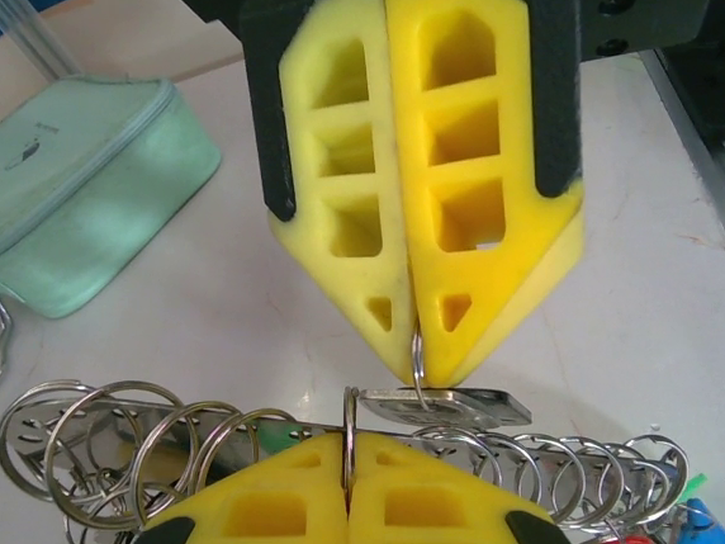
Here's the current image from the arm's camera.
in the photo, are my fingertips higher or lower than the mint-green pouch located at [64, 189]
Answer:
lower
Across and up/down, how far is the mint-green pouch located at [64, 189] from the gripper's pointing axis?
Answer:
21.6 centimetres left and 3.1 centimetres down
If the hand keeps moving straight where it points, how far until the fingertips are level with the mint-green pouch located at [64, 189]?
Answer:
29.7 centimetres
